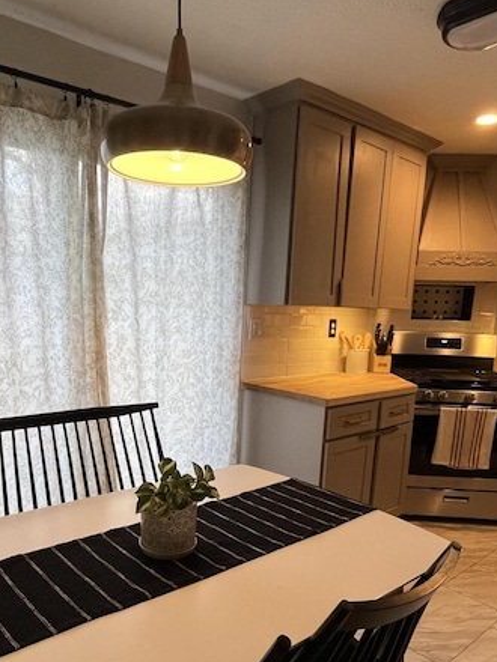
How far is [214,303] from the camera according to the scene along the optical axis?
9.70ft

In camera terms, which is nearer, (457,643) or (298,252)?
(457,643)

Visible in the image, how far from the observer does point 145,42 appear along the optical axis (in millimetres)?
2575

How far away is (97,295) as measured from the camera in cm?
240

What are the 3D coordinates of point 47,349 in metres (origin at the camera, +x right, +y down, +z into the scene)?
(-0.84, 0.09, 2.25)

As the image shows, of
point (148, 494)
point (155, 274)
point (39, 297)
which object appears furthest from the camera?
point (155, 274)

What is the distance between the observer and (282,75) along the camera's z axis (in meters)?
2.92

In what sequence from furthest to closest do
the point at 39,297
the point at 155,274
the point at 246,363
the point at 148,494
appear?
the point at 246,363 → the point at 155,274 → the point at 39,297 → the point at 148,494

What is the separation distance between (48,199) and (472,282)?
114 inches

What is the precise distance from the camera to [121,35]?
2.51 m

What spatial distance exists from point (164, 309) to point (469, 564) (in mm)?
2219

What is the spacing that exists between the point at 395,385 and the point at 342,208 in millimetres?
1084

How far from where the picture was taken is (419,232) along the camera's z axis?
3919 mm

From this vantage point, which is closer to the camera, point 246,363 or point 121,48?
point 121,48

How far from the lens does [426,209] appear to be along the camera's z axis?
162 inches

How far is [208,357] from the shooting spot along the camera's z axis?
2948 mm

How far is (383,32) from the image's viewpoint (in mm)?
2453

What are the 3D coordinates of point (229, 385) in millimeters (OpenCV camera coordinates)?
(-114, 327, 3075)

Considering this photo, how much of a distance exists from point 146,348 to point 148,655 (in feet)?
6.00

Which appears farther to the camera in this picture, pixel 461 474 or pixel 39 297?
pixel 461 474

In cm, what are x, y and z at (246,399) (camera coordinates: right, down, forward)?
(-2, 43, 324)

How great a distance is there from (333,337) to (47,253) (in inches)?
81.9

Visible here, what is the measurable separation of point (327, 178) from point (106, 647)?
8.88 ft
